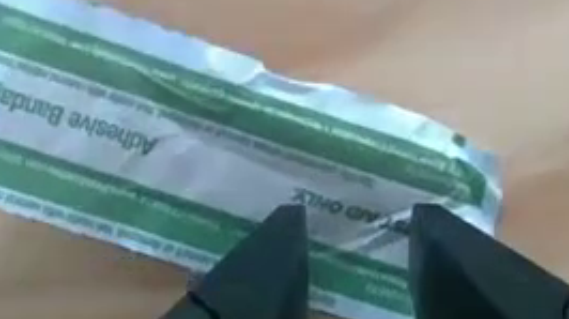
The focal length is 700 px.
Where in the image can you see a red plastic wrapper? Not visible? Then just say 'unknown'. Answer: unknown
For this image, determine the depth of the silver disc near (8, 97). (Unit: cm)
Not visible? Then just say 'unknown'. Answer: unknown
